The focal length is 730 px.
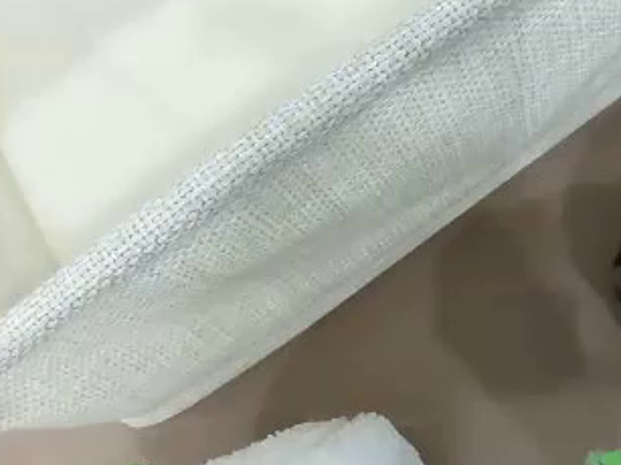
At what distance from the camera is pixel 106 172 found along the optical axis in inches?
10.49

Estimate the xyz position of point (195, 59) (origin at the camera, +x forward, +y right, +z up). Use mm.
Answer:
(267, -43, 64)

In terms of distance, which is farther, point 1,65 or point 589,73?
point 1,65

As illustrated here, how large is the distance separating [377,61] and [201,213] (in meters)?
0.036

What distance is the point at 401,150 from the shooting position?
144 millimetres

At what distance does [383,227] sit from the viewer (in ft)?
0.608

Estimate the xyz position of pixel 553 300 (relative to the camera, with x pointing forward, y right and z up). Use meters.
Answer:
(0.230, 0.079, -0.022)

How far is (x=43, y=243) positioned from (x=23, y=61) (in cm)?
7.9

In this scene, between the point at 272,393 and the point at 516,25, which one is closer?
the point at 516,25

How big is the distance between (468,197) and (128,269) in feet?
0.455

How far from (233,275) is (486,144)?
70 mm

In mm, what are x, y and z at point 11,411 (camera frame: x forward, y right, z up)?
(144, -64, -37)

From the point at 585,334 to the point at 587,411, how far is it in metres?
0.025

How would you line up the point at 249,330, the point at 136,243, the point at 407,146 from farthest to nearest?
the point at 249,330
the point at 407,146
the point at 136,243

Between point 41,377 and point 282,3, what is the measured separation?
17.4cm

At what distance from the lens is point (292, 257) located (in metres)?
0.166

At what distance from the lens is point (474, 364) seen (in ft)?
0.759

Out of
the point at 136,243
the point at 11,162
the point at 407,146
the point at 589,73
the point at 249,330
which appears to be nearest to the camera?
the point at 136,243

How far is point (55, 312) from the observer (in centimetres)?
11.7

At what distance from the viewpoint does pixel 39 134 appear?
0.275 metres

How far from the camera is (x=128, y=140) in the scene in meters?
0.267

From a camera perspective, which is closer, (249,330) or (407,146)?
(407,146)

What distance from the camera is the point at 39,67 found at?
0.923 ft
